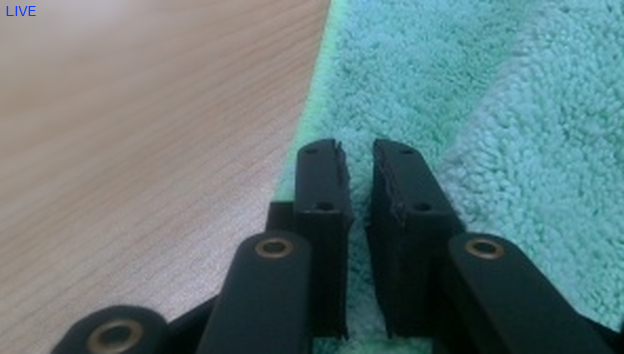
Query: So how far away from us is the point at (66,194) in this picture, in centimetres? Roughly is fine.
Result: About 11cm.
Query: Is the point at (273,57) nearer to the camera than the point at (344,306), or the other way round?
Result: The point at (344,306).
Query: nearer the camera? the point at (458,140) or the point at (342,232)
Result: The point at (342,232).
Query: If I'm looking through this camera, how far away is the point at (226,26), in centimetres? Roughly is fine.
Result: About 14cm.
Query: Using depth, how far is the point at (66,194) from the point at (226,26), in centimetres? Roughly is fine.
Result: About 7cm.
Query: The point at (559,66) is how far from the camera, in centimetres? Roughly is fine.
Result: About 12cm.
